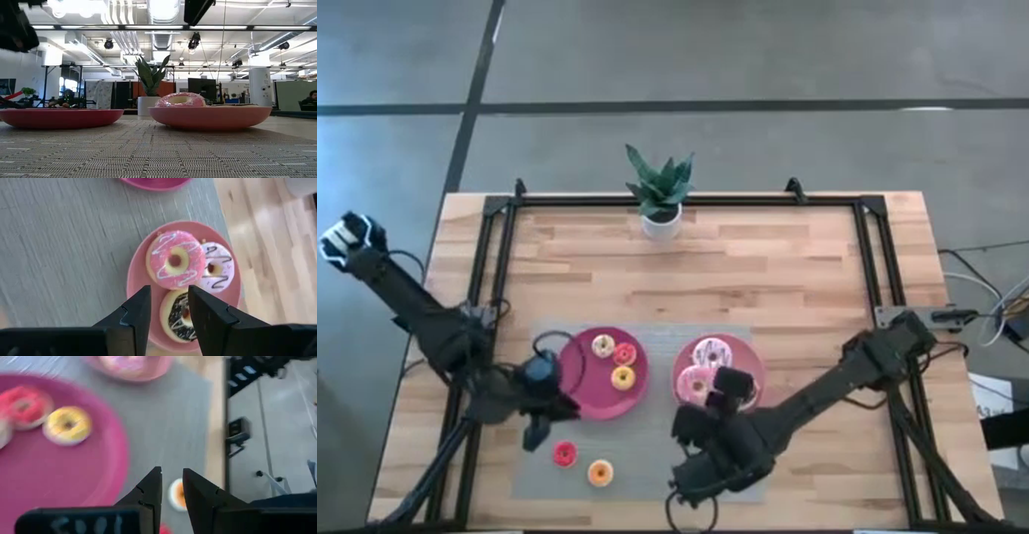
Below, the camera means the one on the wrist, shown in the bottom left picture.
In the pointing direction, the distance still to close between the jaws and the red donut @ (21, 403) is 4.4 inches.
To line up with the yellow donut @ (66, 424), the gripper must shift left.
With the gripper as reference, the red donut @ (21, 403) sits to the left.
